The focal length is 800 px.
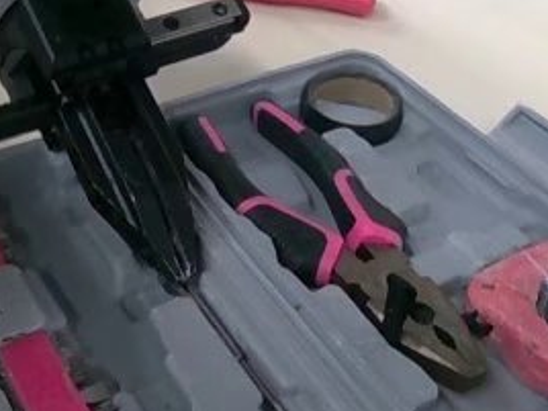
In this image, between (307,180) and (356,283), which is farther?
(307,180)

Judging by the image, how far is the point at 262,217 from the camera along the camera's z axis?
0.284m

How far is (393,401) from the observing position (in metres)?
0.228

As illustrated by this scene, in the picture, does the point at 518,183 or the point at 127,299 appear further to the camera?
the point at 518,183

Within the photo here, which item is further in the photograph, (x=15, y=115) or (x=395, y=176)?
(x=395, y=176)

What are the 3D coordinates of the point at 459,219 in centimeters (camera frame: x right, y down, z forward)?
(6.9, 0.6, 31.0)

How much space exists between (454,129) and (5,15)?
0.185m

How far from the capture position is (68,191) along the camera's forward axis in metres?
0.295

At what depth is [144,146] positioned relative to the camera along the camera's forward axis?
0.892 feet

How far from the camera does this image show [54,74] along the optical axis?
0.820 feet

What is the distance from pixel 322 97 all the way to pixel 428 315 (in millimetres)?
132

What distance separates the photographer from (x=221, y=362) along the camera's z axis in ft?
0.778

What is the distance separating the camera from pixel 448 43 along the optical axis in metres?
0.450

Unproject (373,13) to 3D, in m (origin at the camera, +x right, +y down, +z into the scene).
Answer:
(0.054, -0.108, 0.465)

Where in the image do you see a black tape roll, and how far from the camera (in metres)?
(350, 99), 0.363 metres

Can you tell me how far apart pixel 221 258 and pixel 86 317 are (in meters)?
0.049

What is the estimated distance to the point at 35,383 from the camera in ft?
0.728

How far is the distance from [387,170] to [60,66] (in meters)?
0.135
